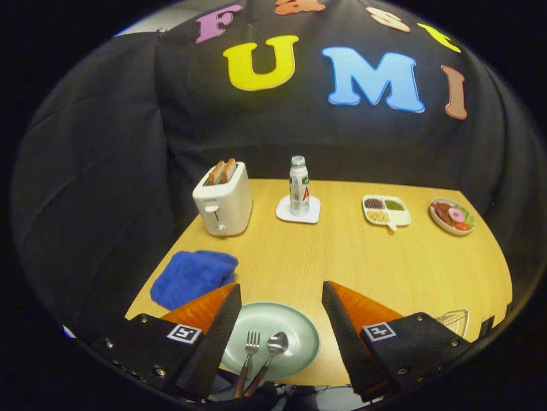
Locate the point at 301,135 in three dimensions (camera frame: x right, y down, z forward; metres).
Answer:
(0.106, -0.322, 0.690)

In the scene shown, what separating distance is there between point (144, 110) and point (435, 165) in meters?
1.442

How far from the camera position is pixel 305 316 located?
0.274m

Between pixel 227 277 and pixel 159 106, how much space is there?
1.017 meters

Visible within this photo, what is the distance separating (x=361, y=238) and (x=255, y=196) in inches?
17.60

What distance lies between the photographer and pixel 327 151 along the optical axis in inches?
27.95

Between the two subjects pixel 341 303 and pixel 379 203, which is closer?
pixel 341 303

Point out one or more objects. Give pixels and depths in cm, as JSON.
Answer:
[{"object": "green plate", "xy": [302, 337], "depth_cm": 25.4}, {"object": "toaster", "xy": [223, 200], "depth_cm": 46.4}, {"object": "bottle", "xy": [299, 185], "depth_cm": 53.3}, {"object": "white coaster", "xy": [287, 211], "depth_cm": 61.8}, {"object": "divided snack tray", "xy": [386, 210], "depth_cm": 55.3}, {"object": "blue cloth", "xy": [193, 276], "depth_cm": 34.6}]

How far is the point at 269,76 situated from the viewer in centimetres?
54.8

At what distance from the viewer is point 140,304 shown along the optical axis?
0.330 meters

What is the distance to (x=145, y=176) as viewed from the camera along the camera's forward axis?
808mm

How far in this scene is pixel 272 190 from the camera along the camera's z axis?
782mm

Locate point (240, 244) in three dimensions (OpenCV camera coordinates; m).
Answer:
(-0.094, 0.126, 0.516)

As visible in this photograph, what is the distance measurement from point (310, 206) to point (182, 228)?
88.9 centimetres

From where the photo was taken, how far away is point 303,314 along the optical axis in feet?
0.911

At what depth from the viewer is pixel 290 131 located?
690mm

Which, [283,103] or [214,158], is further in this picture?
[214,158]

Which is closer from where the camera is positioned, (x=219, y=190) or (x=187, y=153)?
(x=219, y=190)
